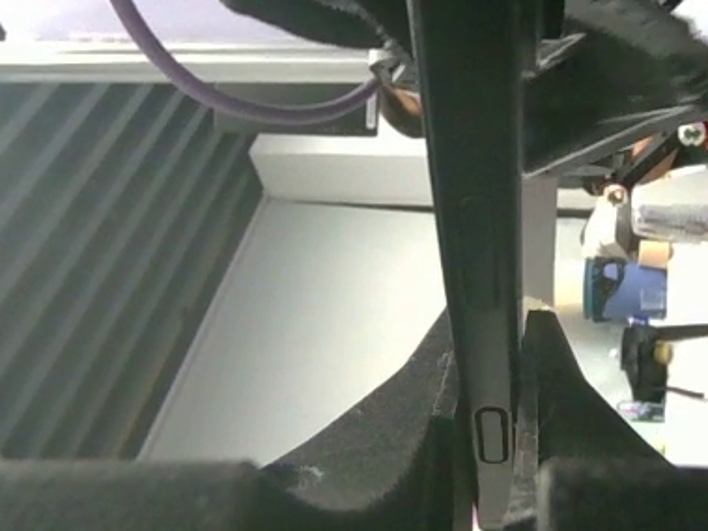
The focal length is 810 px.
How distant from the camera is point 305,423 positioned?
3244 millimetres

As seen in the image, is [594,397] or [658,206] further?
[658,206]

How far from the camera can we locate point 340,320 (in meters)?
3.481

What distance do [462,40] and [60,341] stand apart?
301.7cm

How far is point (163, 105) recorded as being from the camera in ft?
11.020

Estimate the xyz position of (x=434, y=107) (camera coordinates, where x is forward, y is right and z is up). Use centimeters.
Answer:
(7.2, 0.7, 1.4)

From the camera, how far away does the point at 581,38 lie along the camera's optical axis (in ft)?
0.514

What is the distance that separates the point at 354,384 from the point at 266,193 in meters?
1.175

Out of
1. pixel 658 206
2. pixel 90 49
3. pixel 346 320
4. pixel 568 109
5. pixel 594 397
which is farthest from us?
pixel 346 320

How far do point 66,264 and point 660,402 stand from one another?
2.005 metres

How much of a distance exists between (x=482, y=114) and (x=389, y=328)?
3.332 meters

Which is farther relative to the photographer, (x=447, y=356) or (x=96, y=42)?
(x=96, y=42)

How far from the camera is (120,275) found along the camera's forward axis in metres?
3.191

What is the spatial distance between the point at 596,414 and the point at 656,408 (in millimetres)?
2712

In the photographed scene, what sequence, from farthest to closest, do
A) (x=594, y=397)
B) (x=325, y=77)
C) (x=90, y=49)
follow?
(x=90, y=49) > (x=325, y=77) > (x=594, y=397)

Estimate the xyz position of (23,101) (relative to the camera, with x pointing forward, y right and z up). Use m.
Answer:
(2.734, -0.985, 0.507)

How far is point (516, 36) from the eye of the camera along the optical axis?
0.066 m

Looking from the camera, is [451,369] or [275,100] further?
[275,100]

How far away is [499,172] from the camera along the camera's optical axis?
7.6 cm

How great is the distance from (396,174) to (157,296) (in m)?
1.090

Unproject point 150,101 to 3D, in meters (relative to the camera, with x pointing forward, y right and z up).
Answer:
(3.320, -0.755, 0.632)

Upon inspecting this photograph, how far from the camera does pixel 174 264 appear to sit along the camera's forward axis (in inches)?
136.25

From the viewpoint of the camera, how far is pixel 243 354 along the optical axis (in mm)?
3527
